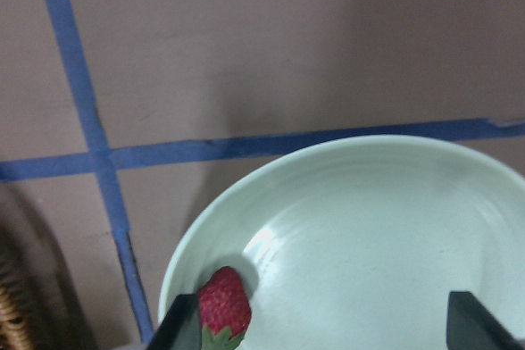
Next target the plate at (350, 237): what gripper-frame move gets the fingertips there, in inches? 0.6 inches to the right / 0.5 inches up / 1.8 inches forward
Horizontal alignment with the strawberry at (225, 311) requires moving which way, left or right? Left
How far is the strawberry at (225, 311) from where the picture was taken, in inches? 7.5 inches
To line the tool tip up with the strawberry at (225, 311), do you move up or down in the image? Down
